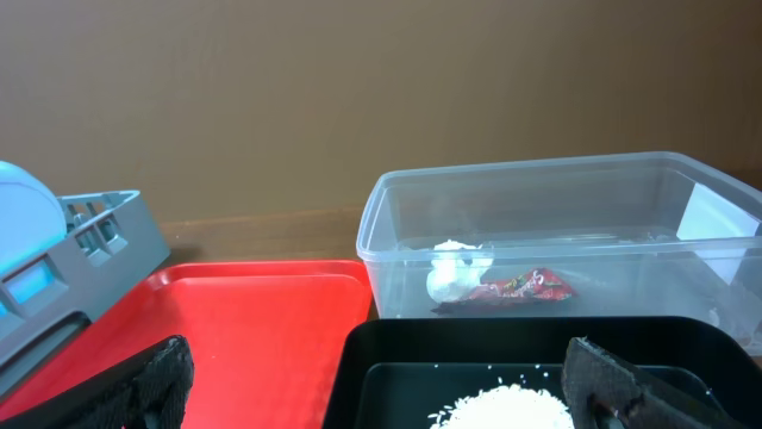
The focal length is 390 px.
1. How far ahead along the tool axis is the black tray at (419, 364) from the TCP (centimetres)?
16.8 centimetres forward.
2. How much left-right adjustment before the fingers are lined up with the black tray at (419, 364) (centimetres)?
Should be 3.4 centimetres right.
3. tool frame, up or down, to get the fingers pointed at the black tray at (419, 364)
Go down.
